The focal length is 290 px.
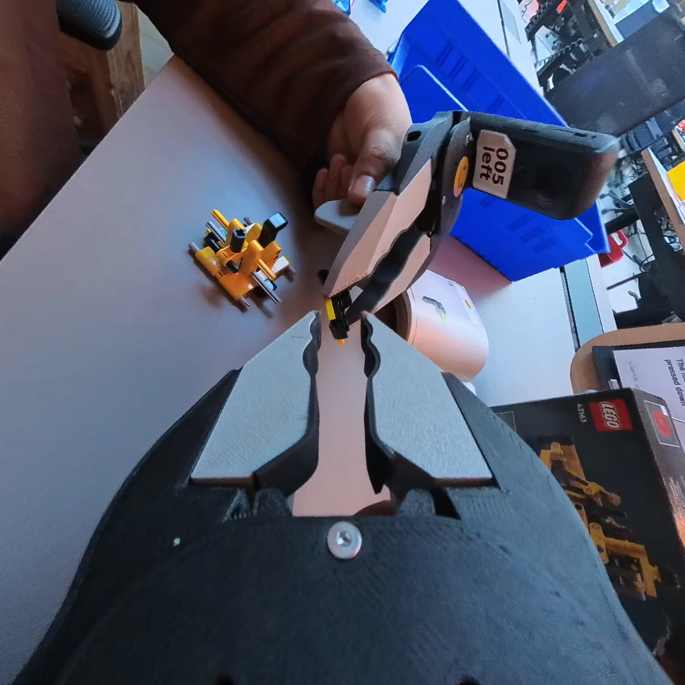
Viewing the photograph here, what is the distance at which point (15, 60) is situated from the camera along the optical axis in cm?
15.0

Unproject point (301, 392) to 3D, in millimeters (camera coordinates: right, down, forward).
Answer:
(-12, 15, 86)

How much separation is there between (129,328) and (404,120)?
22.5 cm

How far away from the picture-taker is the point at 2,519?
12.1 cm

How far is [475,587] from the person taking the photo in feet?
0.15

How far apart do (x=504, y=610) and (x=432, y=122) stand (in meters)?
0.20

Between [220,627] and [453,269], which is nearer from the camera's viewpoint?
[220,627]

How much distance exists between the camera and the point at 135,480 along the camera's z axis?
0.207ft

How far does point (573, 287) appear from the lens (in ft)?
1.65

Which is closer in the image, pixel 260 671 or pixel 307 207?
pixel 260 671

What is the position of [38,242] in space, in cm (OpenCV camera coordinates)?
(-16.5, -5.4, 15.6)

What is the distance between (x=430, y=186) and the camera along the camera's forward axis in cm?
18.2

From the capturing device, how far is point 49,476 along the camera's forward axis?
13.2cm

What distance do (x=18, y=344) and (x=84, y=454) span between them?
6.3 centimetres

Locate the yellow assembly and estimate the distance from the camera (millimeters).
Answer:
(240,257), 187 millimeters

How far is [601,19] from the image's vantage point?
2210 mm

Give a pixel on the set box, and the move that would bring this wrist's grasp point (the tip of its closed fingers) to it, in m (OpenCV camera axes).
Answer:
(611,482), offset (0.173, 0.104, 0.032)

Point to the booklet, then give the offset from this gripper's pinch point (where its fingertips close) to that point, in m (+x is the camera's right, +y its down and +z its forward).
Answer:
(445,318), offset (0.093, -0.007, 0.106)

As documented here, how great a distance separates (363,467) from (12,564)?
0.18 m

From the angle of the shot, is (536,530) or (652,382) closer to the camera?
(536,530)
